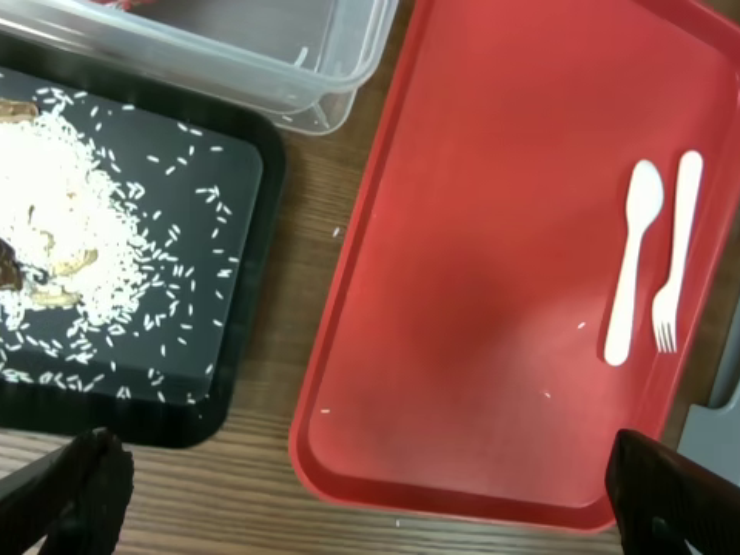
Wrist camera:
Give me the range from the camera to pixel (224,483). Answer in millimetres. 320 millimetres
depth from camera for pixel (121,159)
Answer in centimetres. 27.6 centimetres
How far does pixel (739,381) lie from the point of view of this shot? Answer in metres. 0.401 metres
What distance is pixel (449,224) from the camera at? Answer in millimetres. 341 millimetres
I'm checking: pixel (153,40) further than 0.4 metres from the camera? no
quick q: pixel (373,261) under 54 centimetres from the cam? yes
